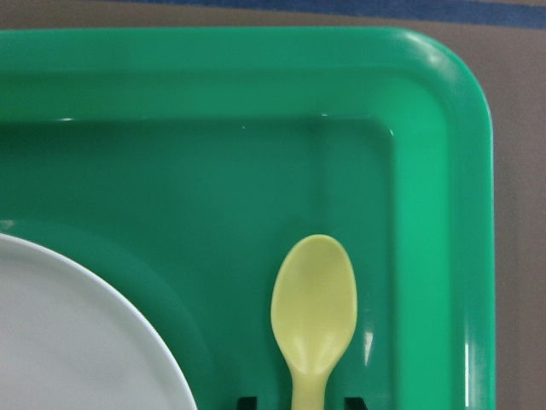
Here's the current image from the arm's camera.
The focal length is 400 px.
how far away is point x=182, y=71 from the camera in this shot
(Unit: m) ~0.133 m
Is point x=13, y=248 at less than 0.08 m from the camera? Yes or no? no
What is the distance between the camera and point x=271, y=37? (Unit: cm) ~13.2 cm
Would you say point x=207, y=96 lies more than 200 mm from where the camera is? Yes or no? no
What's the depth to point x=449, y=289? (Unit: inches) ~5.5 in
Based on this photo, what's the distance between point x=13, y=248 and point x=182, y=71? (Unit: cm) ~8.9 cm
